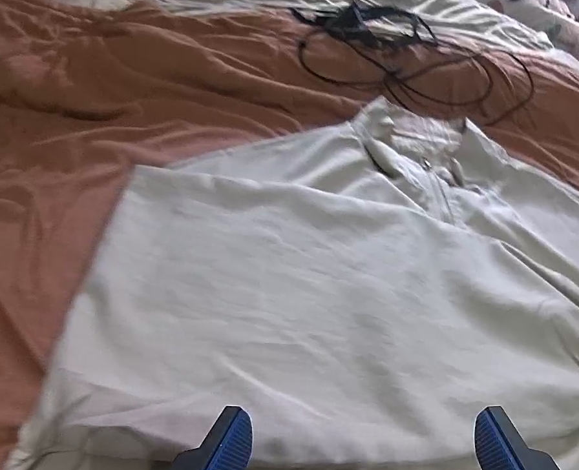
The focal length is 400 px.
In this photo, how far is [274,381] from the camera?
0.238m

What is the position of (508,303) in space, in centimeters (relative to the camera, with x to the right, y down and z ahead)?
(17.6, 5.1, 28.3)

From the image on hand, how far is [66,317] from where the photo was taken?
0.276 meters

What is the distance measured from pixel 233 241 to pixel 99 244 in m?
0.127

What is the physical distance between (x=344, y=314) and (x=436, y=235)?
13.0 centimetres

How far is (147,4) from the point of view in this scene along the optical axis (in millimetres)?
627

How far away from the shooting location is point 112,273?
0.297m

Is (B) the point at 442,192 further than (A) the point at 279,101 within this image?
No

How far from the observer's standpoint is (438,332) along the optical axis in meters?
0.271

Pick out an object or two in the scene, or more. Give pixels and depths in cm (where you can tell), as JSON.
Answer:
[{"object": "large pale beige zip-neck jacket", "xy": [357, 298], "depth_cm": 29.2}, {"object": "rust-orange bed cover", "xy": [34, 130]}]

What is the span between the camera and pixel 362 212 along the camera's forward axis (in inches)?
14.21

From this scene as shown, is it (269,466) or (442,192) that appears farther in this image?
(442,192)

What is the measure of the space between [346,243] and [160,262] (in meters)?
0.155

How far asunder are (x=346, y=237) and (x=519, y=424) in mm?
206

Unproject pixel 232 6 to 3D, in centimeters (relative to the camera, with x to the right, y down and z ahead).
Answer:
(-15.8, -55.9, 84.7)

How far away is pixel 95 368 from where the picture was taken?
0.230 metres

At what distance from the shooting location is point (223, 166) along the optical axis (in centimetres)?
42.0
